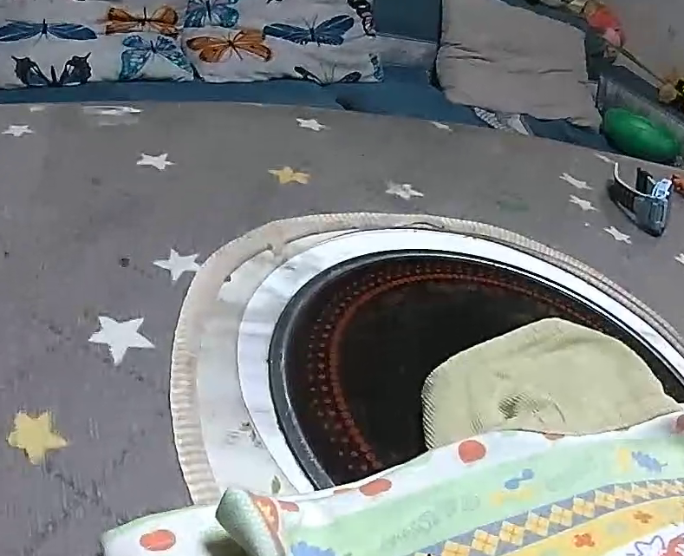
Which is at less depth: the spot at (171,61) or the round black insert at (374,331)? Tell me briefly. The round black insert at (374,331), I think.
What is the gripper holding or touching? No gripper can be seen in the photo, so it isn't clear that it is holding or touching anything.
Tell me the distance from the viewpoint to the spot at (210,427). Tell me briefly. About 21.2 cm from the camera.
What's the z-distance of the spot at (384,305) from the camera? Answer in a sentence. It's about 30.5 cm away.
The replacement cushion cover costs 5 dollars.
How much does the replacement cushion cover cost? 5 dollars
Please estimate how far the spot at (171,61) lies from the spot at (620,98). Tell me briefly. Best guess: 152.8 cm.
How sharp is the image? The image is somewhat soft and grainy, but the main objects can still be made out.
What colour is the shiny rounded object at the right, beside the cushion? Green
